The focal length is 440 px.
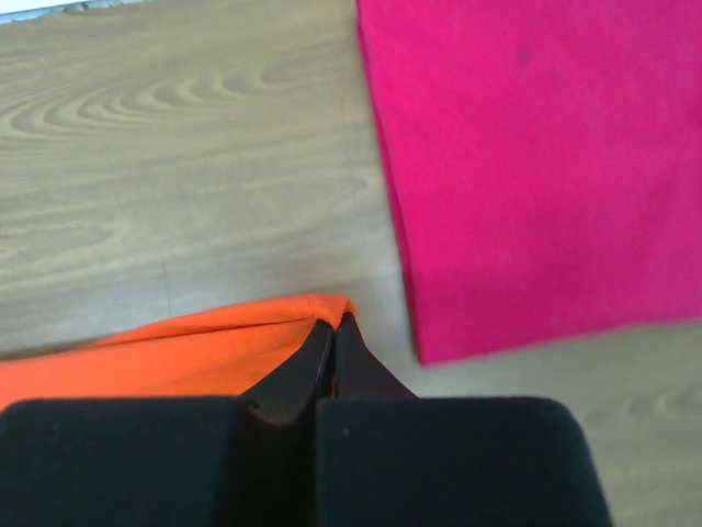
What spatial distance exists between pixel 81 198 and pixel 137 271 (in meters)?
0.056

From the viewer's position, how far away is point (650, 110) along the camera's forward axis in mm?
236

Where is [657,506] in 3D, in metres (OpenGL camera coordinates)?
(0.174, -0.137, -0.245)

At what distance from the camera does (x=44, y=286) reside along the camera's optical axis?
9.83 inches

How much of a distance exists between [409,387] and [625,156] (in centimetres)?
17.3

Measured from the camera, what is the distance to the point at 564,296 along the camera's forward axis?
8.96 inches

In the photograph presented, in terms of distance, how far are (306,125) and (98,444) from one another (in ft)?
0.805

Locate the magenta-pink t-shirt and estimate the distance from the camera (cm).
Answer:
[527,165], 23.0 cm

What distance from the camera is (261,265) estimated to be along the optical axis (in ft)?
0.827

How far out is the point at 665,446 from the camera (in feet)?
0.812

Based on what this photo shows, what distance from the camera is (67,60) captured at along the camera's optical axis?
25.9cm

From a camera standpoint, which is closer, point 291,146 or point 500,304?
point 500,304

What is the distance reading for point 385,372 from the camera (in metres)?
0.095

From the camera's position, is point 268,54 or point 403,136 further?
point 268,54

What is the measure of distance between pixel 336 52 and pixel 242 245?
0.424 ft

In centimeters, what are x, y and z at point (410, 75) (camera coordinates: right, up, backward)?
(3.1, 10.4, -23.5)

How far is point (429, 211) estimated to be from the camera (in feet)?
0.744
